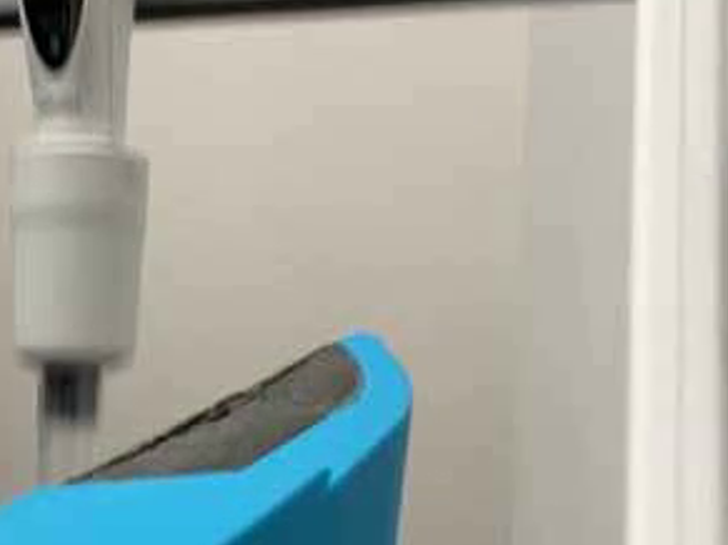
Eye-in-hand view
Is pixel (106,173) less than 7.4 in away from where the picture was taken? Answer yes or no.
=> No
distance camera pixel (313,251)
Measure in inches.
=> That's 39.0 in.
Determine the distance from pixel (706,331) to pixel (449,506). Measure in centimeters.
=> Somewhere around 75.5 cm.
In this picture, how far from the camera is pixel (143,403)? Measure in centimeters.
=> That's 103.1 cm.
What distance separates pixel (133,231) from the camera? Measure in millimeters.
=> Depth: 278 mm.
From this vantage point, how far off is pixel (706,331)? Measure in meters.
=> I'd estimate 0.251 m.
